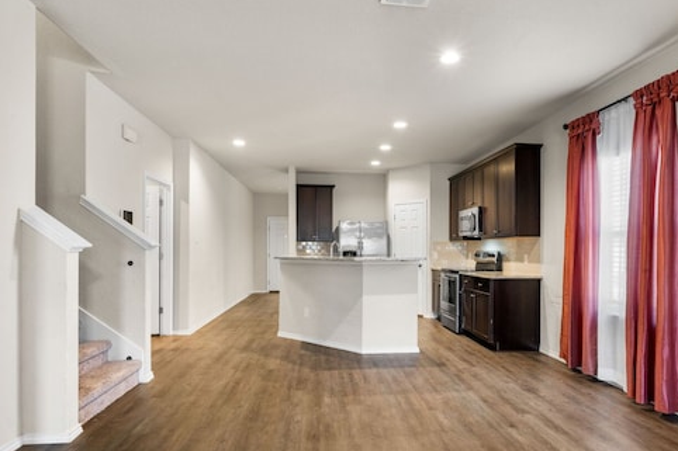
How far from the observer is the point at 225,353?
15.4 ft

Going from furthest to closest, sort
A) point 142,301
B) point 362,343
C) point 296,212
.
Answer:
point 296,212, point 362,343, point 142,301

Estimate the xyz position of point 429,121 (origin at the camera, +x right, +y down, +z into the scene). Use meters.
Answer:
(1.09, -1.23, 4.88)

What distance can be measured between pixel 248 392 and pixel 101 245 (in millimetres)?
1941

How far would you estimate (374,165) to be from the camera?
7.44 meters

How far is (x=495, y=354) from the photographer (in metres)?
4.56

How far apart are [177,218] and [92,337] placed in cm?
222

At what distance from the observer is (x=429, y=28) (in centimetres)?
283

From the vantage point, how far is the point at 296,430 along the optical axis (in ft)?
8.70

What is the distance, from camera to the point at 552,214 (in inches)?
179

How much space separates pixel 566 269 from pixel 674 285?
1.26 m

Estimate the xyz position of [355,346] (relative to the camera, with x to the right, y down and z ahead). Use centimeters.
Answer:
(20, 143, 475)

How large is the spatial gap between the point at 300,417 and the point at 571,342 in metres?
2.74

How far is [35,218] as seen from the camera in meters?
2.57

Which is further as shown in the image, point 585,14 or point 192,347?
point 192,347

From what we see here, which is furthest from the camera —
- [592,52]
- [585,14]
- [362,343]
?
[362,343]

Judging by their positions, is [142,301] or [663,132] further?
[142,301]

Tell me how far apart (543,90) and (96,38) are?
3775 mm

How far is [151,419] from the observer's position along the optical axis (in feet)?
9.44

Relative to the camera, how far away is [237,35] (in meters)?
2.98

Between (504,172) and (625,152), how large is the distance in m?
1.75

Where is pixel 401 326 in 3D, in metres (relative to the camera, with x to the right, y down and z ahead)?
(0.75, 1.21, 4.77)

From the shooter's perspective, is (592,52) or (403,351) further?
(403,351)
